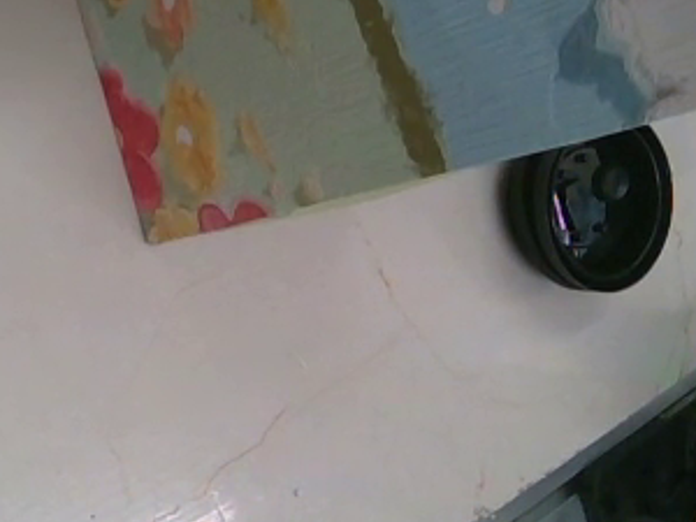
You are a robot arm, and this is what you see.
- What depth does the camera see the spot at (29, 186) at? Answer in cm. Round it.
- ~30cm.
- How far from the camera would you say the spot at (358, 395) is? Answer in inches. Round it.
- ~15in.
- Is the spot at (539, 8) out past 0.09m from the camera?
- Yep.
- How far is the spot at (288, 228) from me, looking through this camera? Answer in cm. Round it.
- ~37cm.
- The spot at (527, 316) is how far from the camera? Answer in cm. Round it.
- ~47cm.
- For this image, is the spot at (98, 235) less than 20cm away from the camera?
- Nope.
